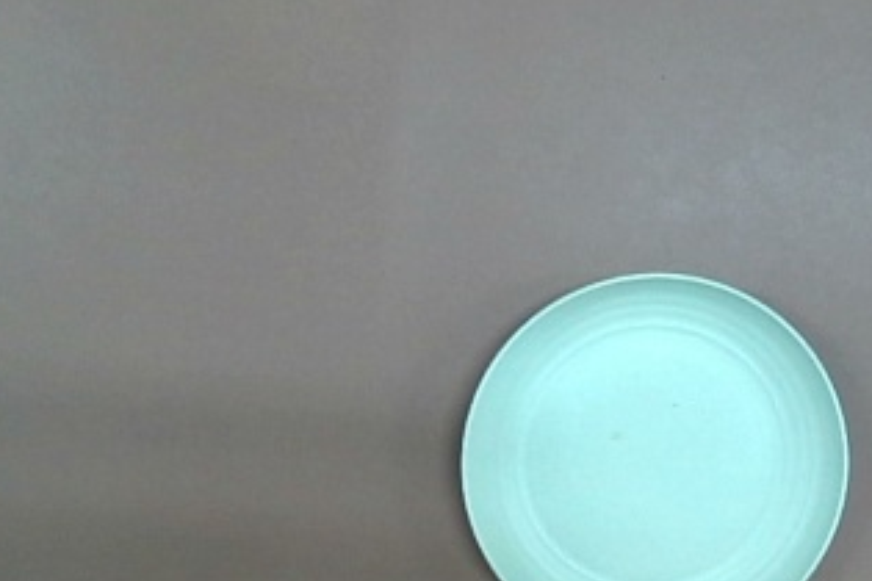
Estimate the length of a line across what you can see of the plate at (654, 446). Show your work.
True size ≈ 22.2 cm
Edge pixels: (463, 464), (845, 464)
Apparent size = 845 − 463 = 382 px
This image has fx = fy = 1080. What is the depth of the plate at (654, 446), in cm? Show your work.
Depth = focal length × true size / apparent size = 1080 × 22.2 / 382 = 62.8 cm
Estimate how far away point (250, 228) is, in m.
0.63
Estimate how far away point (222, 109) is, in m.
0.62
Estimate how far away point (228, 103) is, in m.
0.62
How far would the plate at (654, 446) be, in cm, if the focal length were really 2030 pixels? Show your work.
Depth = focal length × true size / apparent size = 2030 × 22.2 / 382 = 118.0 cm
